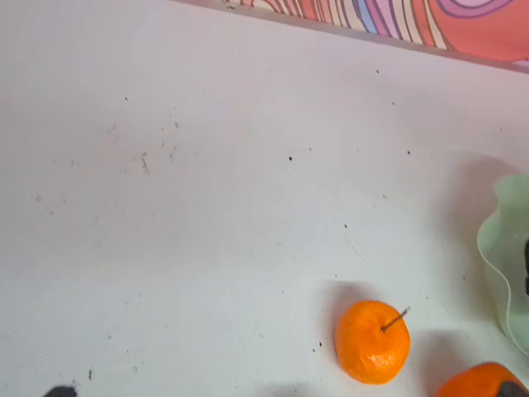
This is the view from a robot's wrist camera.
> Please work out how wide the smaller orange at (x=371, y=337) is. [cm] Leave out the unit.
5.8
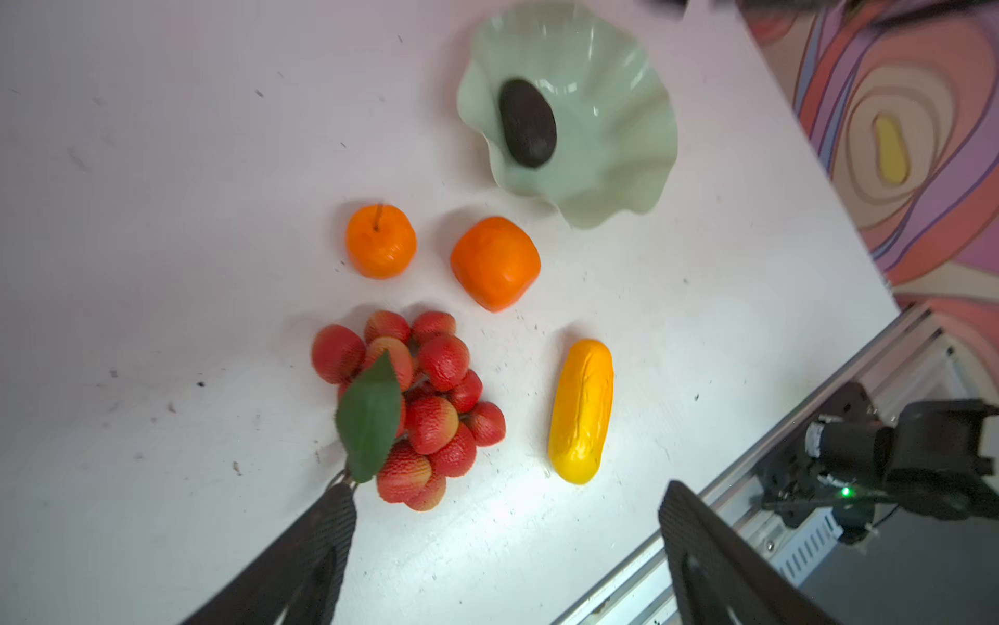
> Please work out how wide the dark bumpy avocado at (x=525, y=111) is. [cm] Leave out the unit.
5.2
